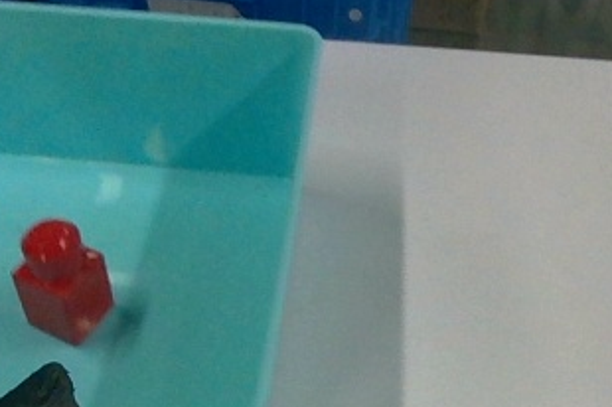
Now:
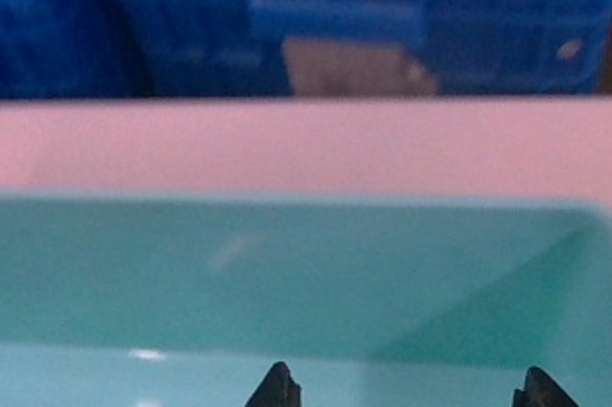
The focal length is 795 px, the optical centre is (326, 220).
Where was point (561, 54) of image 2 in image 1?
[350, 18]
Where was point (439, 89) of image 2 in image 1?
hidden
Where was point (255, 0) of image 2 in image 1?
out of view
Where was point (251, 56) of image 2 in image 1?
[122, 4]
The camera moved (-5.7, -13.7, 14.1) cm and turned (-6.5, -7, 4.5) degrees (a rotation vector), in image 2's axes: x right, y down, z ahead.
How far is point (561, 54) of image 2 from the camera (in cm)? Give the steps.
In image 1: (350, 18)
Lens distortion: small
Without the rotation = (350, 18) rotated by (6.5, 7, -4.5) degrees = (430, -89)
Disparity in y = -89 − 54 = -143 px
Pixels from centre = -89 − 220 = -309 px
Depth = (focal length × move down − pixels from centre × move ahead) ÷ disparity = (795 × (-13.7) − (-309) × 14.1) ÷ (-143) = (-10891.5 − (-4356.9)) ÷ (-143) = -6534.6 ÷ (-143) = 45.7 cm
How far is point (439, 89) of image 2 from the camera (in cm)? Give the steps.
In image 1: hidden, so can't triangulate
Depth ≈ 49.1 cm
